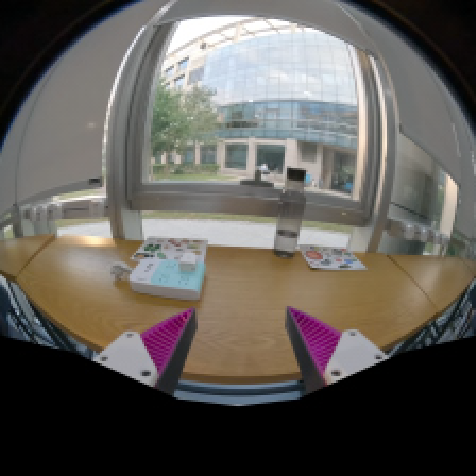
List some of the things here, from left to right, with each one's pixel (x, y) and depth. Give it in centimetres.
- white blue power strip: [154, 277], 34.7 cm
- sticker sheet: [156, 247], 52.3 cm
- white plug adapter: [188, 262], 37.3 cm
- clear water bottle: [292, 202], 46.4 cm
- sticker sheet: [319, 258], 52.6 cm

